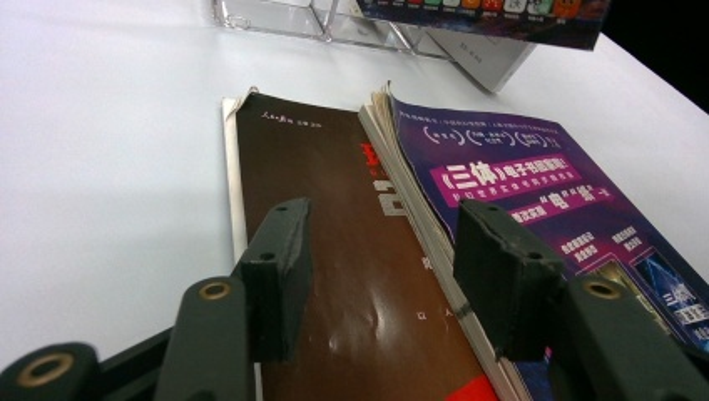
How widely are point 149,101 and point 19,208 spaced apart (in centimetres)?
7.6

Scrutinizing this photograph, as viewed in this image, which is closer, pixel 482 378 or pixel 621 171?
pixel 482 378

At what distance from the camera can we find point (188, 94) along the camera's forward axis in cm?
19.1

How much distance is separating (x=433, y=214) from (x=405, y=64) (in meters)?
0.171

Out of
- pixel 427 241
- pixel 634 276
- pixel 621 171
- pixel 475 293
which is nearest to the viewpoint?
pixel 475 293

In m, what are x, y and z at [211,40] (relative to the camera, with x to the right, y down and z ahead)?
(-0.090, -0.102, 0.229)

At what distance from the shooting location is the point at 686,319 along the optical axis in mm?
189

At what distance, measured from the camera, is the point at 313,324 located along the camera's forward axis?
12.9 cm

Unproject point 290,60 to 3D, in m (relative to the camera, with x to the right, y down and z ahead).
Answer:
(-0.043, -0.094, 0.243)

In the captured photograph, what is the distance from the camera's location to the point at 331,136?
199mm

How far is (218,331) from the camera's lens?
0.186 ft

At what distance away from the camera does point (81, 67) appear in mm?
178

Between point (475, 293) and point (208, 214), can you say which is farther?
point (208, 214)

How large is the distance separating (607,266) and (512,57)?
0.171m

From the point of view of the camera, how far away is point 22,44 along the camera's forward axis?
17.6 centimetres

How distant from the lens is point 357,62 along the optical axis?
270mm

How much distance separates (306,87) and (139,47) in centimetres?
9.6
